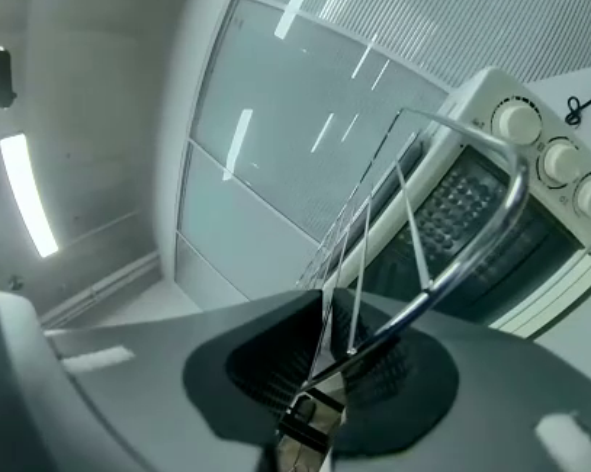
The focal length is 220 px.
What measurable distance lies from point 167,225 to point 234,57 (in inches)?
73.46

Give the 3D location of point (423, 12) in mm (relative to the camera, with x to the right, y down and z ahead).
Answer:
(495, -875, 491)

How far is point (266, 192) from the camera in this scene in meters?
1.37

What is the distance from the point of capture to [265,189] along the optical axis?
1364 mm

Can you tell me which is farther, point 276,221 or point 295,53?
point 276,221

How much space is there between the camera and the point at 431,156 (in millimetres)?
176

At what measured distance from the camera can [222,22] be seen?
926mm

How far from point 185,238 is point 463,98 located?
2.44 metres

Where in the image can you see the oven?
[543,177]

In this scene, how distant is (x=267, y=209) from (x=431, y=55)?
1239mm

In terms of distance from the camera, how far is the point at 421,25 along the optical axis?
527mm

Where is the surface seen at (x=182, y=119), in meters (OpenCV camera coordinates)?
(-0.900, -0.837, 1.462)

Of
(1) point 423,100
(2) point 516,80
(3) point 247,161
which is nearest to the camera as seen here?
(2) point 516,80

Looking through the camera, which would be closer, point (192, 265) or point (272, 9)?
point (272, 9)

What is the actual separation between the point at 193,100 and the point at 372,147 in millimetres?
1281

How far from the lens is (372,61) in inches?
27.87

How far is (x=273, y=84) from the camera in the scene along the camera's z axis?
0.99 meters

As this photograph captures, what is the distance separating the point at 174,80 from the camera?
52.34 inches
